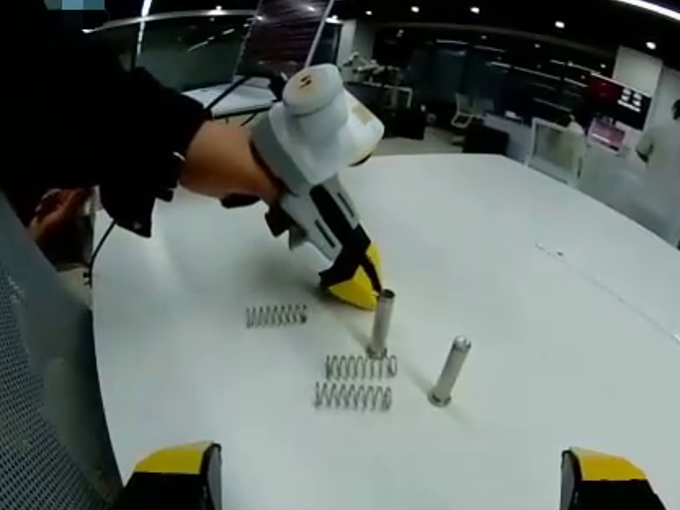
Q: Which of the tilted dark screen at (291, 28) and the point at (432, 304) is at the front, depth-wise?
A: The point at (432, 304).
Q: Answer this for the image: the point at (350, 74) closer to the camera than the point at (402, 344)? Reply YES or NO.
A: NO.
Q: I need to know which is nearer the camera, the point at (260, 491) or the point at (265, 381).
A: The point at (260, 491).
